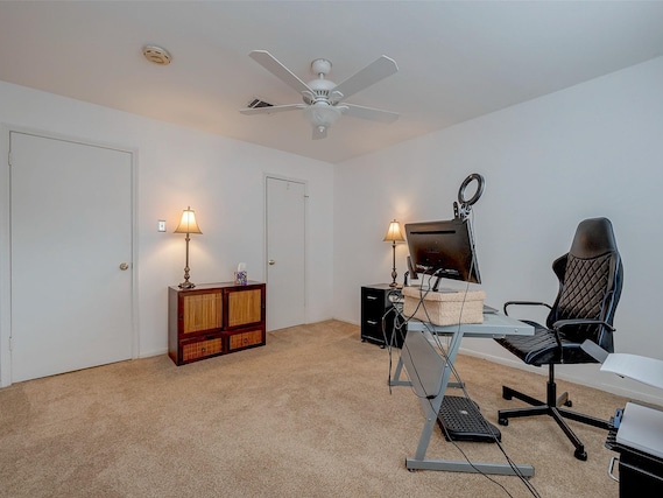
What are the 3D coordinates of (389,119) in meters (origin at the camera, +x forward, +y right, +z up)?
(2.38, 0.45, 1.00)

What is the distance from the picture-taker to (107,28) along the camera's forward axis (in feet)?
6.25

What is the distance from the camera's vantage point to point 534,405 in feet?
6.80

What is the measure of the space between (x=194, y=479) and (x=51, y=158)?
9.45ft

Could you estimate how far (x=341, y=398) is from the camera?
7.59ft

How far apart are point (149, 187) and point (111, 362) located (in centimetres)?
177

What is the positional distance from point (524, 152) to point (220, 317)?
3.39 metres

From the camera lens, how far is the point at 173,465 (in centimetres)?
161

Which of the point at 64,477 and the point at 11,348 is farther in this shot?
the point at 11,348

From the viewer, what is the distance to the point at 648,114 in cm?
222

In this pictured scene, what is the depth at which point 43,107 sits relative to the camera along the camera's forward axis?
8.76ft

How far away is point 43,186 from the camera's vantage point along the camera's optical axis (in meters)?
2.68

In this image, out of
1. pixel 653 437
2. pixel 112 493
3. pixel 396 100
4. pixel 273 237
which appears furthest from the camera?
pixel 273 237

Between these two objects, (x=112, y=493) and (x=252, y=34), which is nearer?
(x=112, y=493)

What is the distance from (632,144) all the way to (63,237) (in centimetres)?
470

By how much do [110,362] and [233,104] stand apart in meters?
2.73

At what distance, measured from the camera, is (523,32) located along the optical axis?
6.25 ft

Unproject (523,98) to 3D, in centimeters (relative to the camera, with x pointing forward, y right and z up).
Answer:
(275, 173, 135)

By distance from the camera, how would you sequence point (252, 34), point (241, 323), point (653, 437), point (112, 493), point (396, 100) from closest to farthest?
point (653, 437) → point (112, 493) → point (252, 34) → point (396, 100) → point (241, 323)

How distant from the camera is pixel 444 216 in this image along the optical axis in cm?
343

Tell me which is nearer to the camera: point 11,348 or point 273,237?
point 11,348

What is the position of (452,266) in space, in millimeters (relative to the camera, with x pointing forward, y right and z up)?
(1546, 610, -87)

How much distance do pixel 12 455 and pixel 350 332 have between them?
312 centimetres
